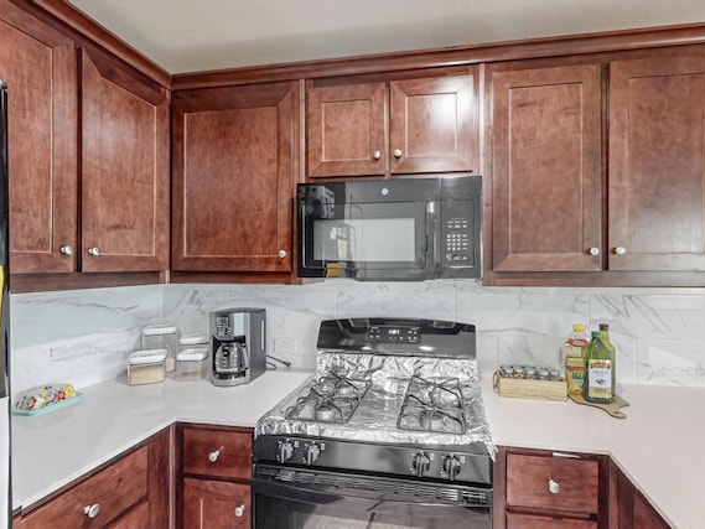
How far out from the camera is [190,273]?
1.84m

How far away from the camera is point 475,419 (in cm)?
138

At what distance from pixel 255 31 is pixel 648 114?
1510 mm

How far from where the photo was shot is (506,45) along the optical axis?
155 centimetres

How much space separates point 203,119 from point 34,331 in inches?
41.9

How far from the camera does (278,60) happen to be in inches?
77.0

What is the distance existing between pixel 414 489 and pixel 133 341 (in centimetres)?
156

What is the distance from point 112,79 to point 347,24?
902 millimetres

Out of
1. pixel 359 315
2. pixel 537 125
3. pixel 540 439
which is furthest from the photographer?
pixel 359 315

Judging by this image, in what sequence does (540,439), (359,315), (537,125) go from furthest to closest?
(359,315) → (537,125) → (540,439)

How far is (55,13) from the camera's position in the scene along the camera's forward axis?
50.4 inches

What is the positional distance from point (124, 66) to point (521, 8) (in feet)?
4.88

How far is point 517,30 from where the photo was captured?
168cm

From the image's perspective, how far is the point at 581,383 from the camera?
5.45 feet

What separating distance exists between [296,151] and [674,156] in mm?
1376

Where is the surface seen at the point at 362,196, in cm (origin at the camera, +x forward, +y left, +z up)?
(162, -4, 26)

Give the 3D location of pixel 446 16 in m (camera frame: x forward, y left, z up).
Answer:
(1.59, -0.36, 0.94)

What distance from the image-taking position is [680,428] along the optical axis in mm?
1341

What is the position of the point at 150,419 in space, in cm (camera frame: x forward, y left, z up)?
(144, 69, -53)

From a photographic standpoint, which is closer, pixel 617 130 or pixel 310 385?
pixel 617 130

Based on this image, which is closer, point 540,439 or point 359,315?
point 540,439

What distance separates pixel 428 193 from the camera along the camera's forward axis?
1559 millimetres
